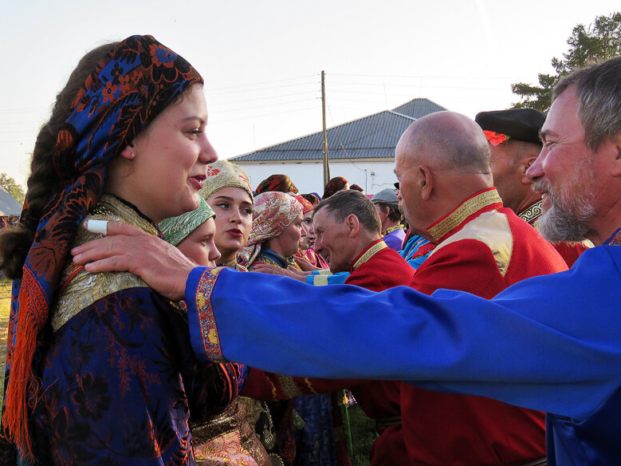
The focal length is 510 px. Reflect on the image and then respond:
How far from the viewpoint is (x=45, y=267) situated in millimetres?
1573

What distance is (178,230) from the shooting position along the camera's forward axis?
8.87ft

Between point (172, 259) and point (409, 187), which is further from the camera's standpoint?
point (409, 187)

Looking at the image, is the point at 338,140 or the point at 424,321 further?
the point at 338,140

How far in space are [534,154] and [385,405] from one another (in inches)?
94.3

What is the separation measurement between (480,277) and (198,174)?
1.35m

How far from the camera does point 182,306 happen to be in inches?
71.8

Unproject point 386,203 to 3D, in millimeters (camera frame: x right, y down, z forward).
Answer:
(1192, -471, 8095)

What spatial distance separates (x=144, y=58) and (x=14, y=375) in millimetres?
1076

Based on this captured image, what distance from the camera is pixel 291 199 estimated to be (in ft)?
17.2

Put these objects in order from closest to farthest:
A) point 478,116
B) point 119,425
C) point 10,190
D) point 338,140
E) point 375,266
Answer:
point 119,425, point 375,266, point 478,116, point 338,140, point 10,190

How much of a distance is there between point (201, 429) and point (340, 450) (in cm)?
246

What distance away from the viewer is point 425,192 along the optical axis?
2.92 meters

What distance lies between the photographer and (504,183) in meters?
4.21

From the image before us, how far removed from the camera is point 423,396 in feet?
7.86

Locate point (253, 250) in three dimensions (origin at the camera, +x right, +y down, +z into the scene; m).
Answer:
(-0.55, 0.17, 5.00)

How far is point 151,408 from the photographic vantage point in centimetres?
151

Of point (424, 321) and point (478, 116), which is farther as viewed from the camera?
point (478, 116)

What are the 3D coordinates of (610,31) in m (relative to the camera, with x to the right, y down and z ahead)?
(12.39, -8.32, 21.21)

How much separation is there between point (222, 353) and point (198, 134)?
0.79 metres

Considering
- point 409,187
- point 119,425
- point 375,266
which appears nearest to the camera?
point 119,425

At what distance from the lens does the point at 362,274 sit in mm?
3691

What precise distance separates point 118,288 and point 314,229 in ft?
10.3
